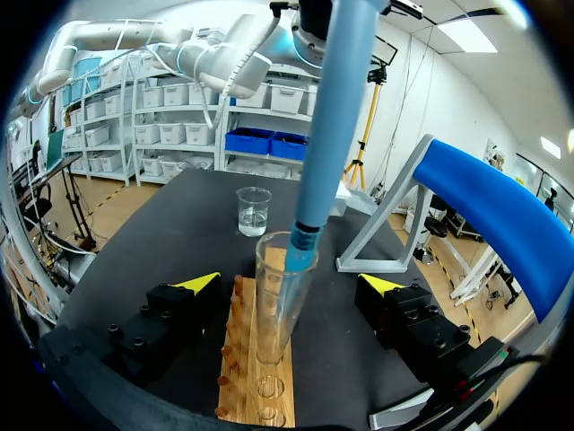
(1) Can you tell how far the point at 430,122 is from the camera?
Solution: 197.5 cm
(2) Tell me how far into the scene the point at 233,137 sits, measured from the camera.
Solution: 155.5 cm
(3) Compute the depth difference, the point at 152,225 minus the point at 180,278.
Solution: 8.0 cm
(4) What's the distance from my viewpoint to the point at 236,321?
Solution: 19.8 cm
(5) Tell which is farther away: the point at 230,341 or the point at 218,270.
Solution: the point at 218,270
(6) Quick check: how far is the point at 236,321 from the point at 180,278?
Solution: 12.4 cm
(7) Can you measure the point at 152,225 to the point at 230,341?
Solution: 30.4 cm
